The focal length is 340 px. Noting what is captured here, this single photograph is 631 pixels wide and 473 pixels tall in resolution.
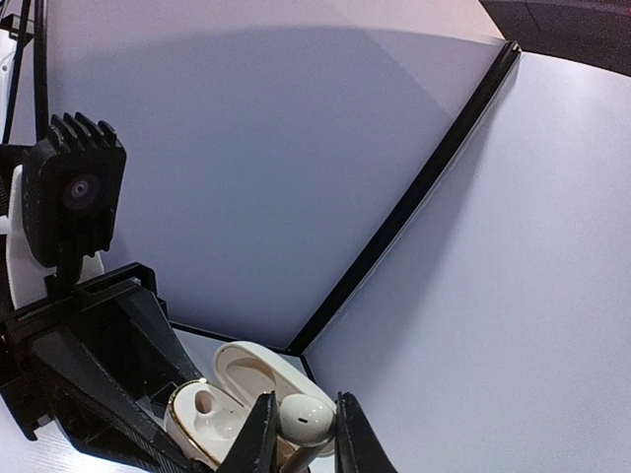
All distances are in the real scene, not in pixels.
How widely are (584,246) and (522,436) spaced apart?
308mm

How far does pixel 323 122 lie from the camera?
59.3cm

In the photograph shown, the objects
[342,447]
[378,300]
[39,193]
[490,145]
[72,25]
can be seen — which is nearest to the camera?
[342,447]

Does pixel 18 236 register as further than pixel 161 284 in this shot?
No

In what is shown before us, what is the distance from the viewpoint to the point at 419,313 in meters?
0.635

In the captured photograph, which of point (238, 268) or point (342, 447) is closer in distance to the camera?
point (342, 447)

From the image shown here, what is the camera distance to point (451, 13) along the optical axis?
551 mm

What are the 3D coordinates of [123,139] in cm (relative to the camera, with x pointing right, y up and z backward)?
(-30.2, 16.2, -48.7)

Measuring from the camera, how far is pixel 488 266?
0.550 m

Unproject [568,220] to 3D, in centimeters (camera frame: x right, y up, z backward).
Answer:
(43.5, 2.8, -44.4)

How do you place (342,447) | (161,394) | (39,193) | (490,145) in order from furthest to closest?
(490,145) → (161,394) → (39,193) → (342,447)

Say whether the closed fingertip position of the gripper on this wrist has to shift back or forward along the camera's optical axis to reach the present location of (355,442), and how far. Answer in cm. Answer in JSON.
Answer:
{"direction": "back", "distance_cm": 2.8}

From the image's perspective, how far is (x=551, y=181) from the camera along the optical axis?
0.490 metres

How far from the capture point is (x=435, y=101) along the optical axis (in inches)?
25.52

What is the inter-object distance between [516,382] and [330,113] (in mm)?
560

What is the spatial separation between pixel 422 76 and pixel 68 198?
680mm

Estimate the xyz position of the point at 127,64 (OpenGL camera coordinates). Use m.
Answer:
(-0.279, 0.269, -0.429)

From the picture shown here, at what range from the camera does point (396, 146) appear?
0.671 meters

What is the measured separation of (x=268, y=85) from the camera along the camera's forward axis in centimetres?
52.5

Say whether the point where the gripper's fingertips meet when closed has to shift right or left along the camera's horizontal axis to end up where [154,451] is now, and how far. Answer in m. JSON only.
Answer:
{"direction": "left", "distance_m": 0.051}

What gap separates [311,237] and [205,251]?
0.726 feet

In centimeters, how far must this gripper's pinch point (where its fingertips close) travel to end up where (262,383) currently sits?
1.9

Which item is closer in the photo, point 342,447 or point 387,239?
point 342,447

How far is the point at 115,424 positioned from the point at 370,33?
644 mm

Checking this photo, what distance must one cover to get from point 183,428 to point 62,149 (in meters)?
0.096

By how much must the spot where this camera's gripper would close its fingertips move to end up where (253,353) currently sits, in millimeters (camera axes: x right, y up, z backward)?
(-18, 14, -12)

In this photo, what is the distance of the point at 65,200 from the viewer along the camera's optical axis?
0.096 meters
